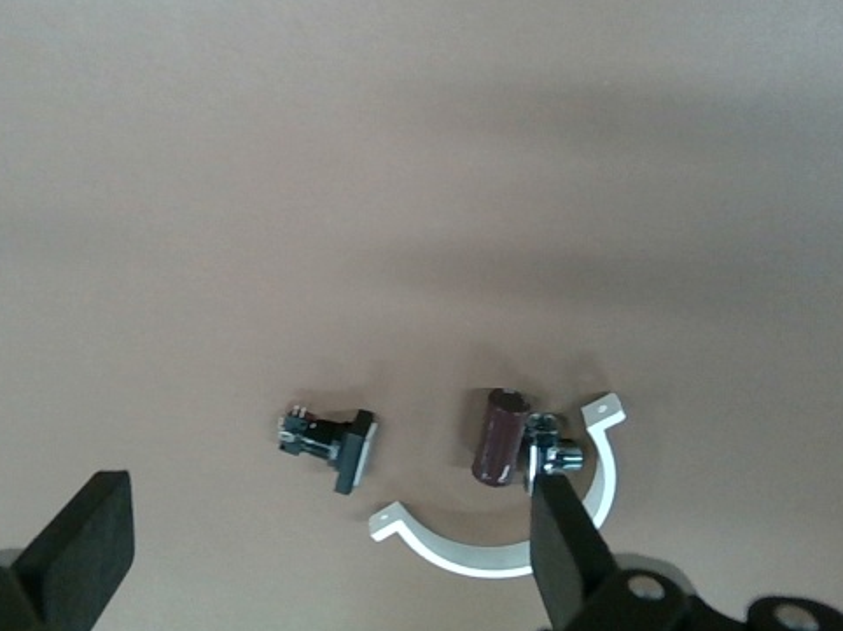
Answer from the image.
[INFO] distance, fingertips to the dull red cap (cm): 30.9
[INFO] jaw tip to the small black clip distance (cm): 30.9
